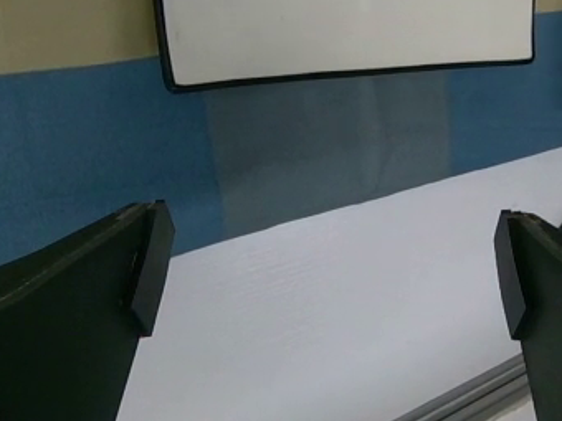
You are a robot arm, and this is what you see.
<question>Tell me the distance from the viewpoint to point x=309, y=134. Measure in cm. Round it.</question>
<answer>32 centimeters</answer>
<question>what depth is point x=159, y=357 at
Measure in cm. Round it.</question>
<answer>34 centimeters</answer>
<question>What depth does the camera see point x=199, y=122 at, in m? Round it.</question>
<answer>0.29 meters</answer>
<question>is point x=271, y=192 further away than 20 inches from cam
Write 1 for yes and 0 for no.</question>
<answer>0</answer>
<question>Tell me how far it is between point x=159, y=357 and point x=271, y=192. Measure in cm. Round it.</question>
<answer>10 centimeters</answer>
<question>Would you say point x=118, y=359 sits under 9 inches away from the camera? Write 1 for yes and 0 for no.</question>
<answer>1</answer>
